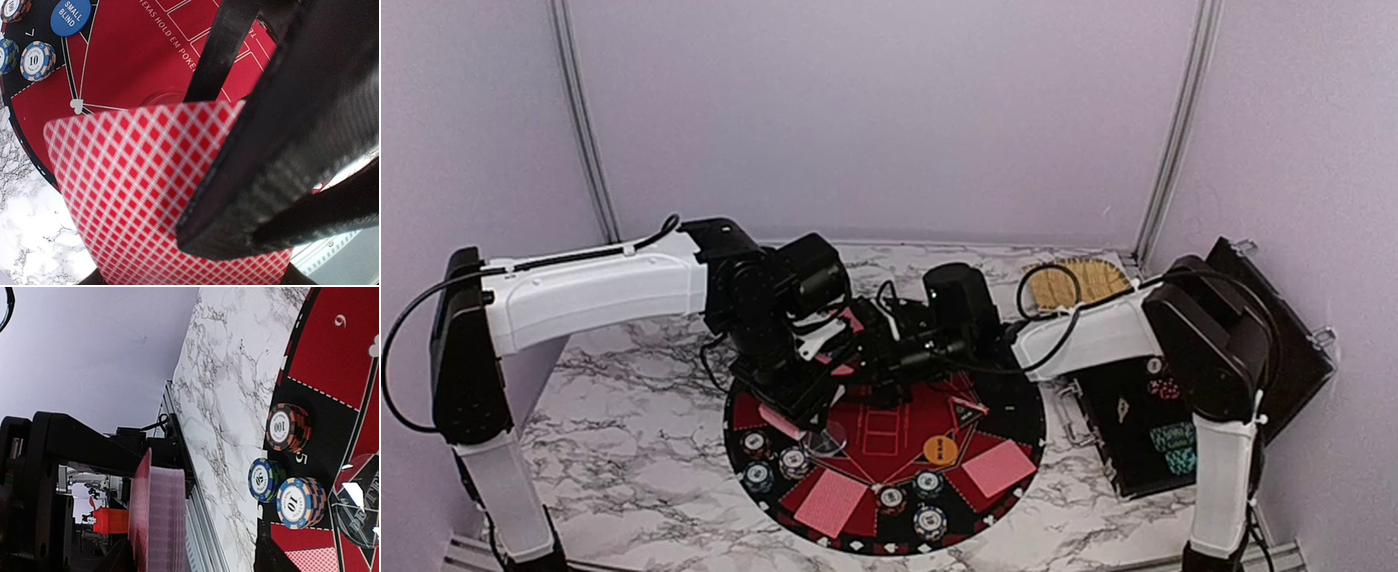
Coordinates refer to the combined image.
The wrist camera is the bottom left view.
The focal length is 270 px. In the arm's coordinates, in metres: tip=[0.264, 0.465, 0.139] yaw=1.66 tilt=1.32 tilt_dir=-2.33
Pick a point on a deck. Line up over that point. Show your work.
Deck: at (156, 534)
Where the gripper would land: (368, 521)
Gap right in the picture: about 0.008 m, ignoring height (the point only appears left of the landing spot because of the viewpoint)
Gap up in the picture: about 0.007 m, ignoring height (the point only appears below the landing spot because of the viewpoint)
Picture right, in the arm's axes = (cos(yaw), sin(yaw)) = (cos(1.66), sin(1.66)) = (-0.089, 0.996)
Picture up, in the arm's axes = (-sin(yaw), cos(yaw)) = (-0.996, -0.089)
Move = gap right * picture right + gap up * picture up = 0.008 * (-0.089, 0.996) + 0.007 * (-0.996, -0.089) = (-0.008, 0.007) m
New position = tip + move = (0.264, 0.465) + (-0.008, 0.007) = (0.256, 0.472) m
Distance to move = sqrt((-0.008)^2 + 0.007^2) = 0.011 m
Lined up to begin with (within 0.02 m)? 0.011 < 0.02, so yes
